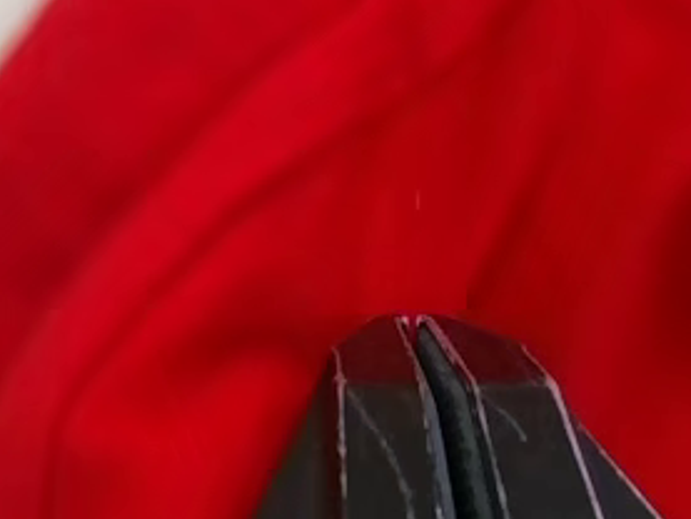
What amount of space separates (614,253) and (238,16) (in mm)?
42

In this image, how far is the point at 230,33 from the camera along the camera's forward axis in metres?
0.094

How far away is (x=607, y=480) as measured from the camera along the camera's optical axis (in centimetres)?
6.6

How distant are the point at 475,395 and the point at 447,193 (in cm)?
3.6

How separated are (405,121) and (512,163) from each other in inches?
0.47

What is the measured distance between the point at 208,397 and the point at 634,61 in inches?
2.18

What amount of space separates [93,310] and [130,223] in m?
0.011

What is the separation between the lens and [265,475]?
0.249 feet

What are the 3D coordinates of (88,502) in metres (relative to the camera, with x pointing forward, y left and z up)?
(0.072, 0.019, -0.018)

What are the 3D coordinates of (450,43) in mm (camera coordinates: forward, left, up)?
(102, -11, 22)

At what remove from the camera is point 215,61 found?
9.5cm

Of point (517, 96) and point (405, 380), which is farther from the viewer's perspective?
point (517, 96)

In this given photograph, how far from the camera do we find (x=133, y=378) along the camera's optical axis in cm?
8.0

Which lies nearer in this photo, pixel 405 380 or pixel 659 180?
pixel 405 380

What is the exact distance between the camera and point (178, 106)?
0.312ft

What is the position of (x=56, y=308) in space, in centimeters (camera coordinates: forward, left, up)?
(8.6, 2.6, -0.4)

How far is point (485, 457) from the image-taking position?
63 mm

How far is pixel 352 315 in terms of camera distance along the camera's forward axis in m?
0.093

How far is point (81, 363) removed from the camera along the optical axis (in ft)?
0.271
